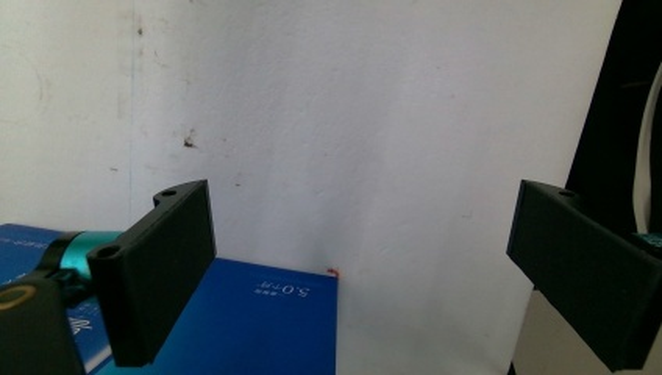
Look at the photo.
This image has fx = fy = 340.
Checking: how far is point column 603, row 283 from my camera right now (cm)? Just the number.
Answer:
7.0
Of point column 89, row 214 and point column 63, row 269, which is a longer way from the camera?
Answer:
point column 89, row 214
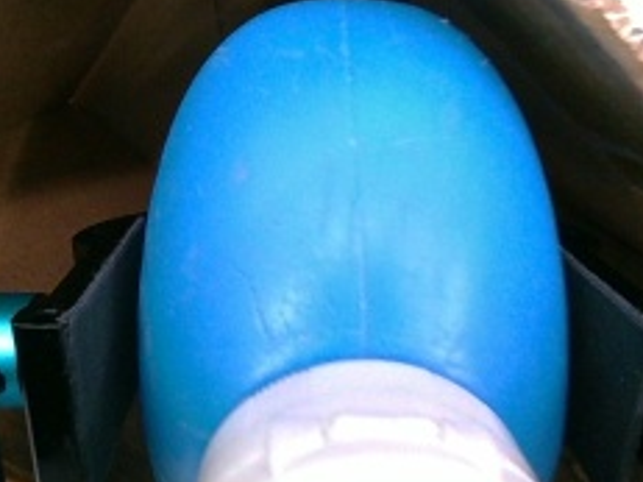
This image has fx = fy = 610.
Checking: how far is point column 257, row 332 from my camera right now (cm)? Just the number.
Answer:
6.8
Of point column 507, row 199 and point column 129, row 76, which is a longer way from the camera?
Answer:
point column 129, row 76
